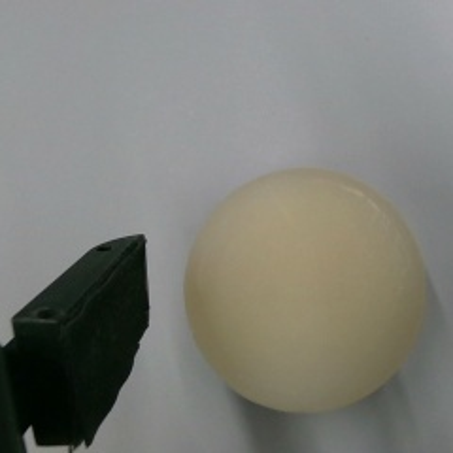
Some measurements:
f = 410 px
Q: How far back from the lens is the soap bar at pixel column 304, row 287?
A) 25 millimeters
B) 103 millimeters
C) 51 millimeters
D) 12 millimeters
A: B) 103 millimeters
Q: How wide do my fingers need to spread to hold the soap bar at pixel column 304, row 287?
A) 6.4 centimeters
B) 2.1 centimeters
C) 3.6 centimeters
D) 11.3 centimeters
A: A) 6.4 centimeters
